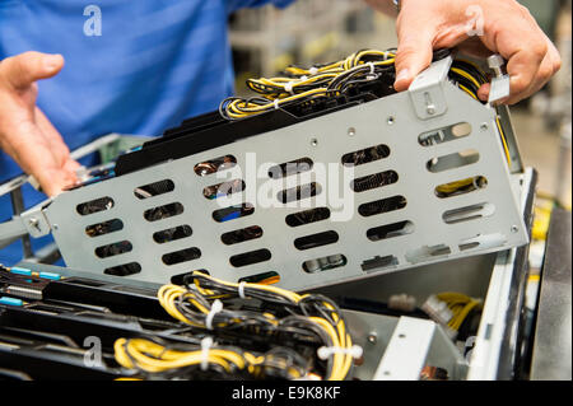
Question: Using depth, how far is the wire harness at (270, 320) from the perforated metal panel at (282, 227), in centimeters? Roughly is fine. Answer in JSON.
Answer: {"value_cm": 9}

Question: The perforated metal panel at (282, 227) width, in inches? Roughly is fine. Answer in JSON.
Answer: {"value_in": 5}

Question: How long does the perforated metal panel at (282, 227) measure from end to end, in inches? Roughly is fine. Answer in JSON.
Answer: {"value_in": 14}

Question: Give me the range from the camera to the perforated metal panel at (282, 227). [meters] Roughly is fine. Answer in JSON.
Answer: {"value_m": 0.65}

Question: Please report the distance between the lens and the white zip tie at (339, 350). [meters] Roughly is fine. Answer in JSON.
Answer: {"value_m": 0.56}

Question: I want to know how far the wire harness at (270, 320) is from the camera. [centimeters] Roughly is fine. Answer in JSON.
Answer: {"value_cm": 59}

